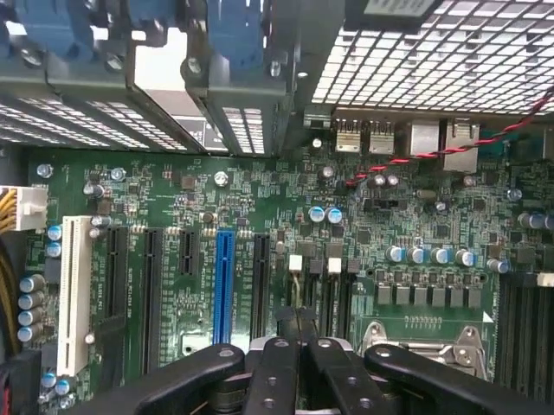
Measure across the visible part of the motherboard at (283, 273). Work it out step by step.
Actual span ≈ 27.5 cm
Edge pixels: (45, 280), (531, 267)
Span in the image = √((531 - 45)² + (280 - 267)²) = 486 px
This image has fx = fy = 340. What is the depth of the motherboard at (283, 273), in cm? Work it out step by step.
Distance = focal length × actual span / span in the image = 340 × 27.5 / 486 = 19.2 cm
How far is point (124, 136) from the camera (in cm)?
15.4
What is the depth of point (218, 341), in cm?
18.9
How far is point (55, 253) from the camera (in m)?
0.185
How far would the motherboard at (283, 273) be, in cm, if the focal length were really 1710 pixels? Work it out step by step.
Distance = focal length × actual span / span in the image = 1710 × 27.5 / 486 = 96.8 cm
